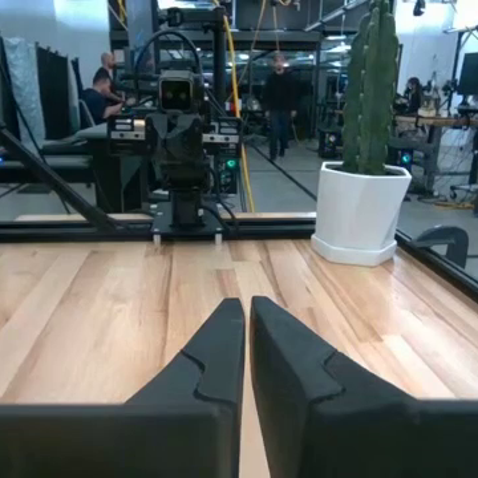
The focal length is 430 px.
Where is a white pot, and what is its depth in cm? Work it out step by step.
Location: (359, 205)
Edges: (355, 263), (365, 176)
Apparent size = √((365 − 355)² + (263 − 176)²) = 88 px
Physical size ≈ 13.4 cm
Depth = focal length × physical size / apparent size = 430 × 13.4 / 88 = 65.5 cm
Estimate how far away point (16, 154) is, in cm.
71.1
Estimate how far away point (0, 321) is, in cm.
49.3
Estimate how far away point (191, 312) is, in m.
0.52
